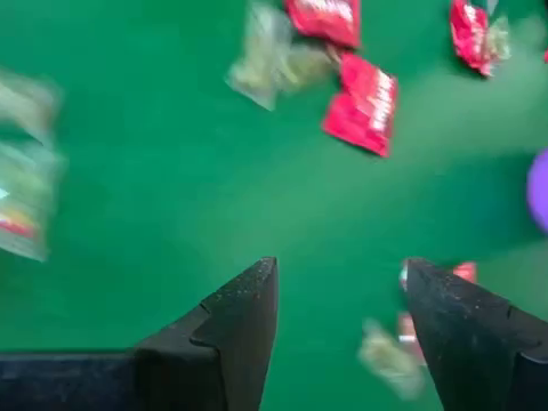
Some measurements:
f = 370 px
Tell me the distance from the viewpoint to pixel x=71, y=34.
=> Depth: 26.0 cm.
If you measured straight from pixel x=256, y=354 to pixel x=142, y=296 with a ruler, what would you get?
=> roughly 19.8 cm
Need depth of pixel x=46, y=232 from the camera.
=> Pixel x=46, y=232 sits about 24.3 cm away.
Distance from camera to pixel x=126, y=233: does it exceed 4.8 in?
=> Yes
